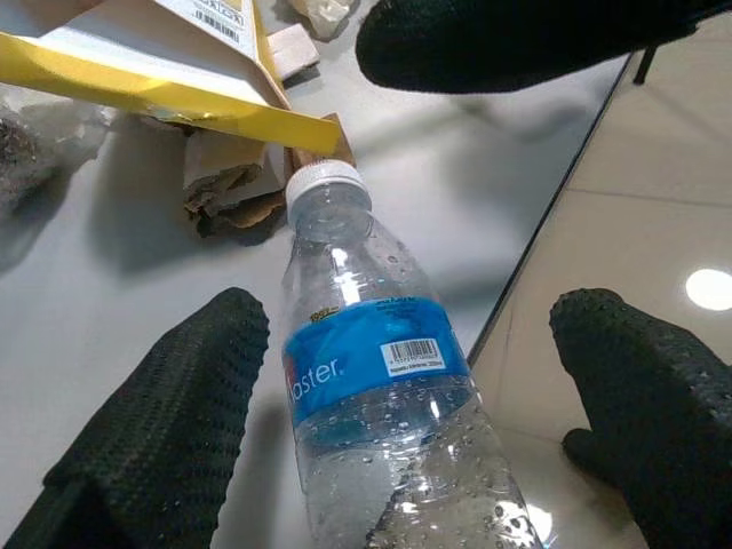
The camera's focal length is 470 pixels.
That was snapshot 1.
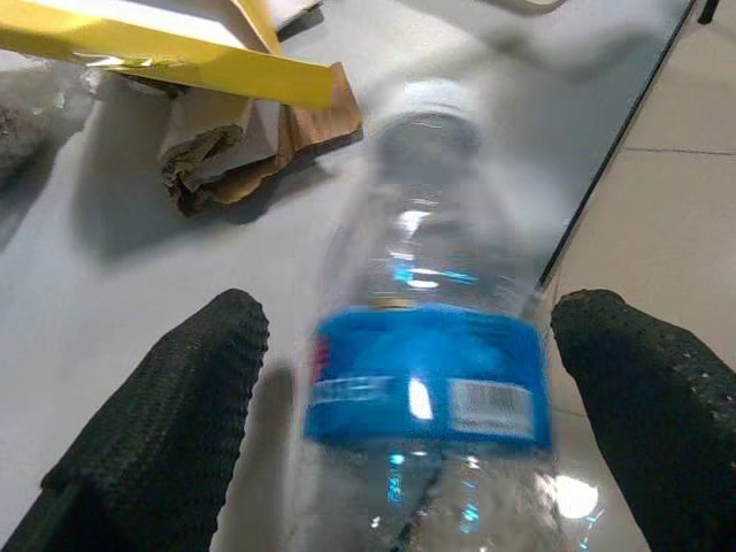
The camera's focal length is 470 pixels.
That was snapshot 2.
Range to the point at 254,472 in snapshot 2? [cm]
11.7
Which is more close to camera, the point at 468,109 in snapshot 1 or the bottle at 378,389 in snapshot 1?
bottle at 378,389 in snapshot 1
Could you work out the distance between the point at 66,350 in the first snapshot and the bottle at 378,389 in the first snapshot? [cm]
13.6
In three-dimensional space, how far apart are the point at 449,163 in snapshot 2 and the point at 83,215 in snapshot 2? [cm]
14.0
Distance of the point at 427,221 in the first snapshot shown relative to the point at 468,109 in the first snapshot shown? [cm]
5.9
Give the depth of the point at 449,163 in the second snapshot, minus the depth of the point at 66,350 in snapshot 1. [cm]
-3.4
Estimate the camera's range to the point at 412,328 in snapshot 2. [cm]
8.4
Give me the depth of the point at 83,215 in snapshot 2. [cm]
17.7
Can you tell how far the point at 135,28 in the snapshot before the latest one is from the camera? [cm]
13.7
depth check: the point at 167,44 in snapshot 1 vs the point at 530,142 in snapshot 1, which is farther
point at 530,142 in snapshot 1
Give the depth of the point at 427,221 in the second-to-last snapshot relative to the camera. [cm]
17.0
